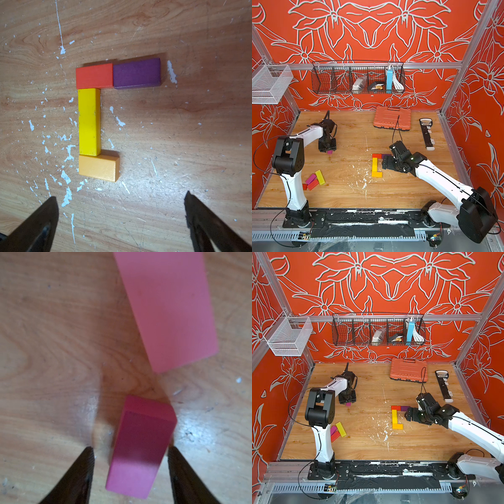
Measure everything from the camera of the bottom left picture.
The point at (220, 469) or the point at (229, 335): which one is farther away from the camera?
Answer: The point at (220, 469)
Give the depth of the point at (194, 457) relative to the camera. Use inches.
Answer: 3.8in
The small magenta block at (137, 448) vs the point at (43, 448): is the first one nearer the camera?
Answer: Yes
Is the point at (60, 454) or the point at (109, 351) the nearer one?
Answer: The point at (109, 351)
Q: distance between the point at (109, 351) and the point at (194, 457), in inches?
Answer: 3.4in
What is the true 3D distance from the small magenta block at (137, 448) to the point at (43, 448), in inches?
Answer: 2.9in
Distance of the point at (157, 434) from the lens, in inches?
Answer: 2.8in
